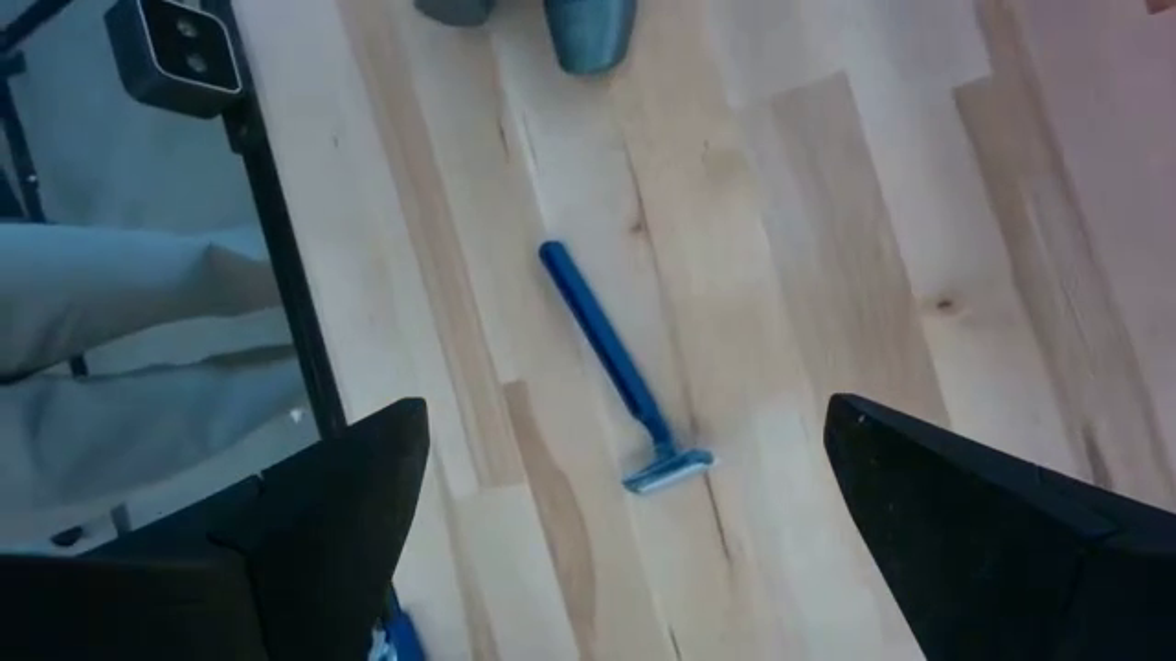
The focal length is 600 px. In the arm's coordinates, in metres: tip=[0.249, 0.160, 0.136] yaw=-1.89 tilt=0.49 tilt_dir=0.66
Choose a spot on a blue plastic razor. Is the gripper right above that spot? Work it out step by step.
Blue plastic razor: at (621, 373)
Going straight down, the gripper lands at: (756, 344)
Error right in the image: about -0.053 m
Error up in the image: about -0.013 m
Image right, in the arm's axes = (cos(yaw), sin(yaw)) = (cos(-1.89), sin(-1.89)) = (-0.314, -0.949)
Image up, in the arm's axes = (-sin(yaw), cos(yaw)) = (0.949, -0.314)
Move = error right * image right + error up * image up = -0.053 * (-0.314, -0.949) + (-0.013) * (0.949, -0.314) = (0.004, 0.054) m
Target = tip + move = (0.249, 0.160) + (0.004, 0.054) = (0.253, 0.214) m
Length of the move = sqrt(0.004^2 + 0.054^2) = 0.054 m
Lined up (within 0.02 m)? 0.054 >= 0.02, so no
